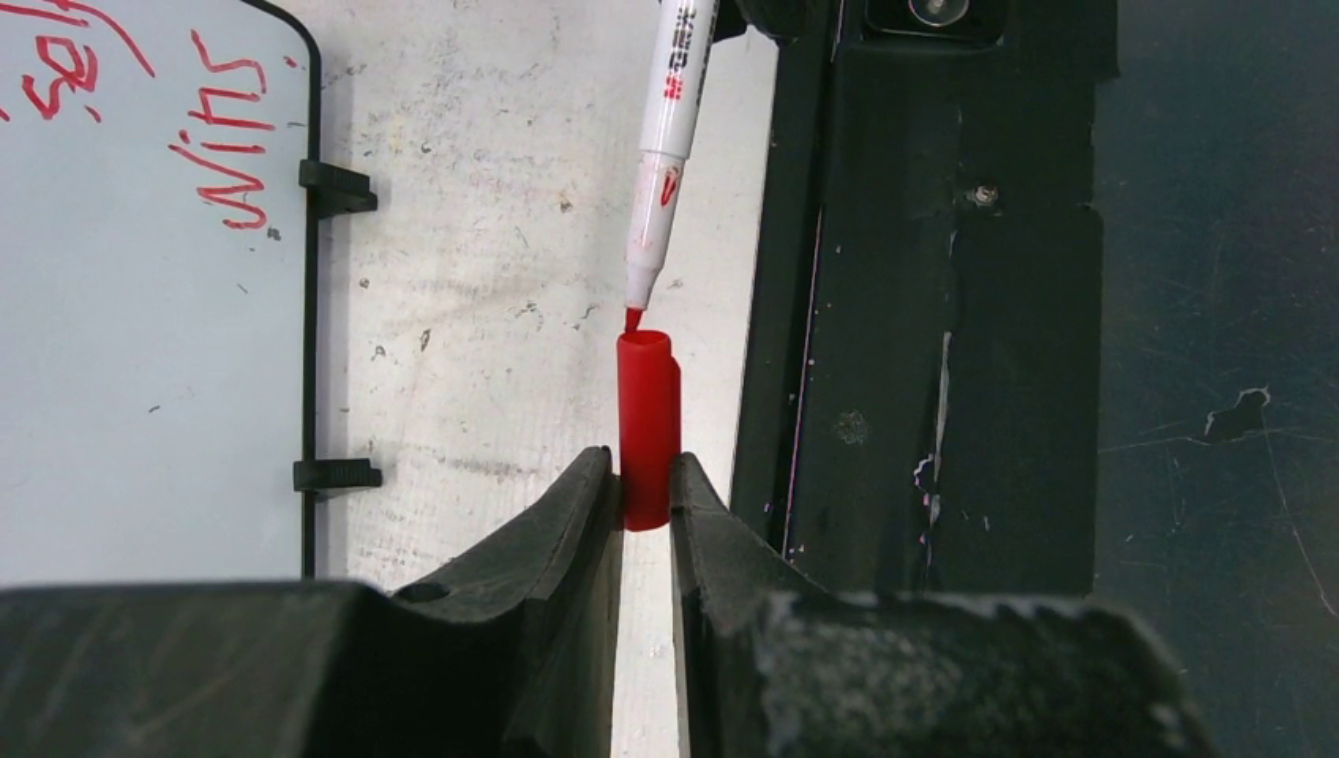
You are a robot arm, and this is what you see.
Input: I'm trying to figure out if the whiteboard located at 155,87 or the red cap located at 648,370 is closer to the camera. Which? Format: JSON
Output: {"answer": "red cap"}
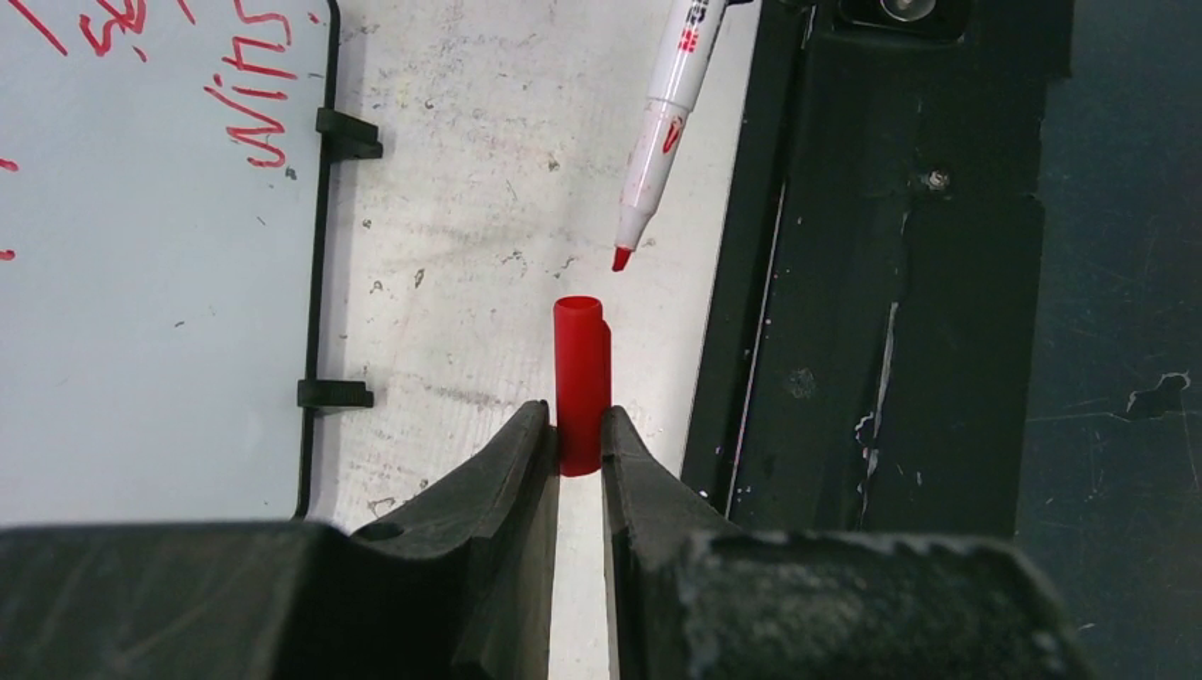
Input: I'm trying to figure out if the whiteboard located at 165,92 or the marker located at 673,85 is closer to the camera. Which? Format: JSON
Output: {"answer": "marker"}
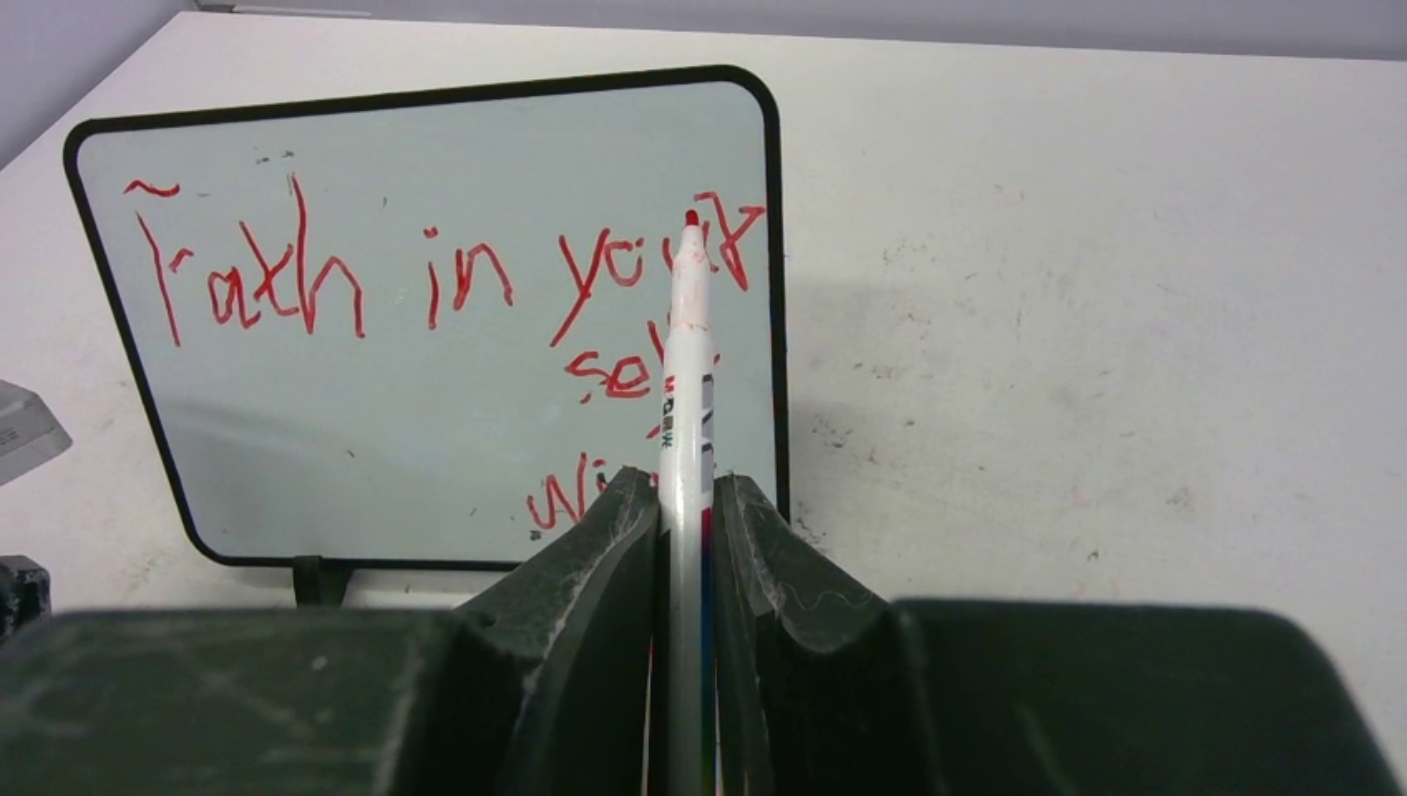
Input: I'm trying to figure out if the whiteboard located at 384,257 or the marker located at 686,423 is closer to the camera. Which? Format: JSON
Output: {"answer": "marker"}
